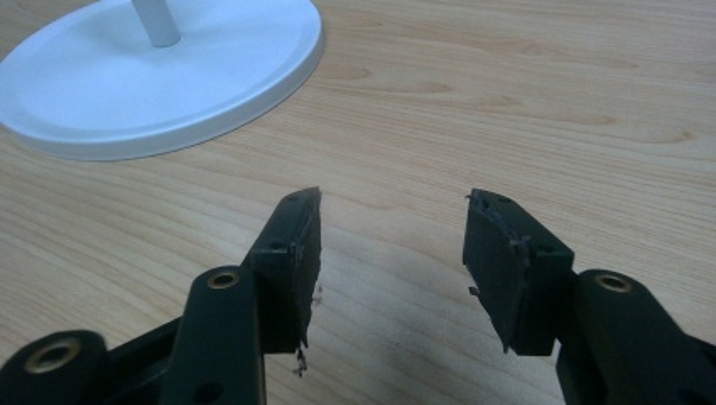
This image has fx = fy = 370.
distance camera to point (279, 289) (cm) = 7
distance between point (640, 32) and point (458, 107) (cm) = 15
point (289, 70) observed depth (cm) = 21
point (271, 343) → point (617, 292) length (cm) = 7
